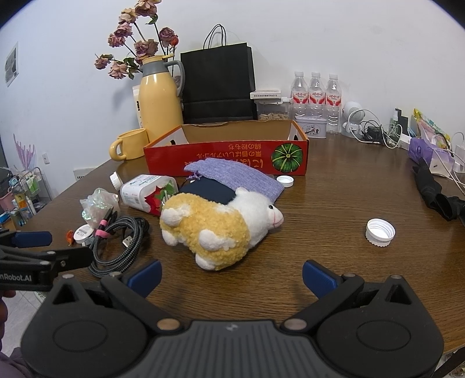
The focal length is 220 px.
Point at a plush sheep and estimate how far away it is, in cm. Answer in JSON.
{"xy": [218, 233], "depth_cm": 19.0}
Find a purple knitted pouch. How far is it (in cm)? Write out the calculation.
Position in the image: (234, 175)
Edge pixels: (198, 160), (280, 194)
Apparent size = √((280 − 198)² + (194 − 160)²) = 89 px
Actual size ≈ 14.0 cm
Depth = focal length × actual size / apparent size = 220 × 14.0 / 89 = 34.6 cm
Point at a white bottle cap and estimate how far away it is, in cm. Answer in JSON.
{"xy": [380, 233], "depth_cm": 22.0}
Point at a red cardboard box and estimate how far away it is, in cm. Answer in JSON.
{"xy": [275, 147], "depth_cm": 37.5}
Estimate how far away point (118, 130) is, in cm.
95.0
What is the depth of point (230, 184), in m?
0.296
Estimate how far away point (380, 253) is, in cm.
21.4
